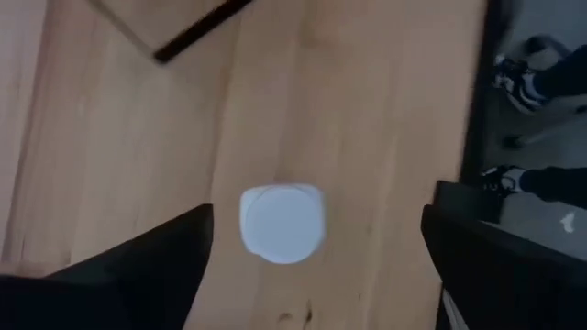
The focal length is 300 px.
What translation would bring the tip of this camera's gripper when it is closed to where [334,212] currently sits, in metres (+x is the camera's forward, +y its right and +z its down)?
(0.126, 0.021, 0.016)

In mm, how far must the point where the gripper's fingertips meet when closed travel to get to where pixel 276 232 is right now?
45

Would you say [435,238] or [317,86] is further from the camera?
[317,86]

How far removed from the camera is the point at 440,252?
95 millimetres

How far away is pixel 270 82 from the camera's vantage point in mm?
230

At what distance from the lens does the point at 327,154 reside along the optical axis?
0.772 feet

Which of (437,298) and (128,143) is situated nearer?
(128,143)

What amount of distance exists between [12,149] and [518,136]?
397 millimetres

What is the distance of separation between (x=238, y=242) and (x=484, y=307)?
178 millimetres

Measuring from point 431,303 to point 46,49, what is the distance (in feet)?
1.170

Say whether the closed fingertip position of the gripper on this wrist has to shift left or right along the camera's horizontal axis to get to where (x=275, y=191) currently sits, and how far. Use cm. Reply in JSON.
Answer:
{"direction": "left", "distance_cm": 2.0}

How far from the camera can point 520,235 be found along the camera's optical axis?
0.820ft

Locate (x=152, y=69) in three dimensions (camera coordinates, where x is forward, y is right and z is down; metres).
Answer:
(0.221, -0.107, -0.074)

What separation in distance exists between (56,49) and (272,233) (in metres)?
0.212

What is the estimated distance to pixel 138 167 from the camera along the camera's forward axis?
0.722 ft

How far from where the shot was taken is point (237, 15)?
0.227 meters

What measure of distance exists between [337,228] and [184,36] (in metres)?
0.189

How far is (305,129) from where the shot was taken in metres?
0.233

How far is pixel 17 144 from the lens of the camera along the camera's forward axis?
21.1 centimetres

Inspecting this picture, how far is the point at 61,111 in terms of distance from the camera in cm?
21.4

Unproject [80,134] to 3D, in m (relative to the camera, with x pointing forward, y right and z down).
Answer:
(0.216, -0.158, -0.025)

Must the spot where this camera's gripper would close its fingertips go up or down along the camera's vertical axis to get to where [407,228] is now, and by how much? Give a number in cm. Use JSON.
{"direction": "down", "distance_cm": 3.1}

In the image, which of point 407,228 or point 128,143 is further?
point 407,228

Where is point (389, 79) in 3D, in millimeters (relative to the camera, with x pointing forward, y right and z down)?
(241, 76, -72)

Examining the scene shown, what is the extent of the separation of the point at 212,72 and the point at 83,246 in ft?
0.525
